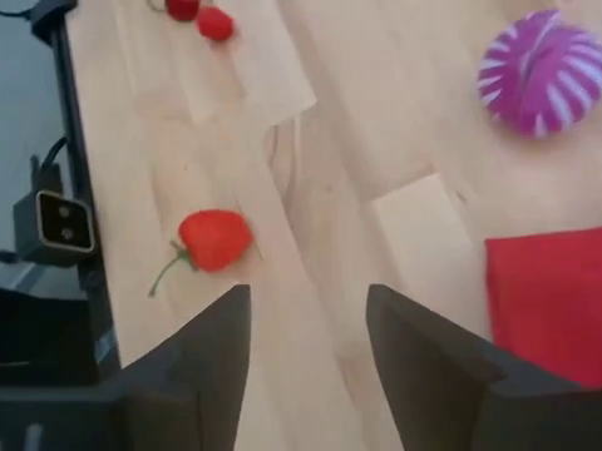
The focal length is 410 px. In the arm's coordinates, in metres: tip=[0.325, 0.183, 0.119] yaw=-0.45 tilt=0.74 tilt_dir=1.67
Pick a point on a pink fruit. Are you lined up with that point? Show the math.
Pink fruit: at (543, 77)
Going straight down, the gripper lands at: (398, 315)
Offset right in the picture ≈ 0.078 m
Offset up in the picture ≈ 0.103 m
Picture right, in the arm's axes = (cos(yaw), sin(yaw)) = (cos(-0.45), sin(-0.45)) = (0.900, -0.435)
Picture up, in the arm's axes = (-sin(yaw), cos(yaw)) = (0.435, 0.900)
Move = offset right × picture right + offset up × picture up = 0.078 × (0.900, -0.435) + 0.103 × (0.435, 0.900) = (0.115, 0.059) m
New position = tip + move = (0.325, 0.183) + (0.115, 0.059) = (0.440, 0.242) m
Distance to move = √(0.115² + 0.059²) = 0.129 m
Lined up (within 0.02 m)? 0.129 ≥ 0.02, so no
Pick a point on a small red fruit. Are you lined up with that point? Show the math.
Small red fruit: at (213, 20)
Going straight down, the gripper lands at: (398, 315)
Offset right in the picture ≈ -0.117 m
Offset up in the picture ≈ 0.219 m
Picture right, in the arm's axes = (cos(yaw), sin(yaw)) = (cos(-0.45), sin(-0.45)) = (0.900, -0.435)
Picture up, in the arm's axes = (-sin(yaw), cos(yaw)) = (0.435, 0.900)
Move = offset right × picture right + offset up × picture up = -0.117 × (0.900, -0.435) + 0.219 × (0.435, 0.900) = (-0.010, 0.248) m
New position = tip + move = (0.325, 0.183) + (-0.010, 0.248) = (0.315, 0.431) m
Distance to move = √((-0.010)² + 0.248²) = 0.248 m
Lined up (within 0.02 m)? 0.248 ≥ 0.02, so no
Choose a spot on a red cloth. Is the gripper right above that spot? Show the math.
Red cloth: at (585, 286)
Going straight down, the gripper lands at: (398, 315)
Offset right in the picture ≈ 0.083 m
Offset up in the picture ≈ 0.010 m
Picture right, in the arm's axes = (cos(yaw), sin(yaw)) = (cos(-0.45), sin(-0.45)) = (0.900, -0.435)
Picture up, in the arm's axes = (-sin(yaw), cos(yaw)) = (0.435, 0.900)
Move = offset right × picture right + offset up × picture up = 0.083 × (0.900, -0.435) + 0.010 × (0.435, 0.900) = (0.079, -0.027) m
New position = tip + move = (0.325, 0.183) + (0.079, -0.027) = (0.404, 0.156) m
Distance to move = √(0.079² + (-0.027)²) = 0.083 m
Lined up (within 0.02 m)? 0.083 ≥ 0.02, so no
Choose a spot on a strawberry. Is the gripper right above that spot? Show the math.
Strawberry: at (217, 238)
Going straight down, the gripper lands at: (398, 315)
Offset right in the picture ≈ -0.099 m
Offset up in the picture ≈ 0.047 m
Picture right, in the arm's axes = (cos(yaw), sin(yaw)) = (cos(-0.45), sin(-0.45)) = (0.900, -0.435)
Picture up, in the arm's axes = (-sin(yaw), cos(yaw)) = (0.435, 0.900)
Move = offset right × picture right + offset up × picture up = -0.099 × (0.900, -0.435) + 0.047 × (0.435, 0.900) = (-0.069, 0.085) m
New position = tip + move = (0.325, 0.183) + (-0.069, 0.085) = (0.256, 0.268) m
Distance to move = √((-0.069)² + 0.085²) = 0.109 m
Lined up (within 0.02 m)? 0.109 ≥ 0.02, so no
